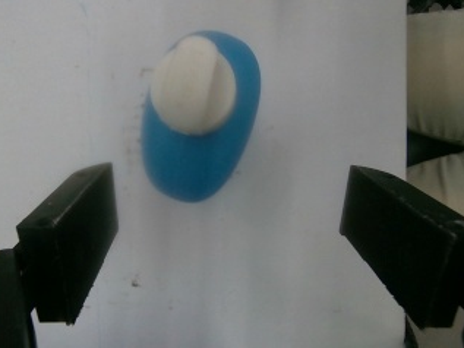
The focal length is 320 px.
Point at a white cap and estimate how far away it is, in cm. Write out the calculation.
Position in the image: (193, 85)
Endpoints: (163, 57), (224, 118)
Span in pixels = sqrt((224 - 163)**2 + (118 - 57)**2) = 86 px
Physical span ~ 3.1 cm
Depth = focal length * physical span / span in pixels = 320 * 3.1 / 86 = 11.5 cm
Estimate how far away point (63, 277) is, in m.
0.07
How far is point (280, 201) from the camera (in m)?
0.30
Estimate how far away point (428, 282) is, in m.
0.07
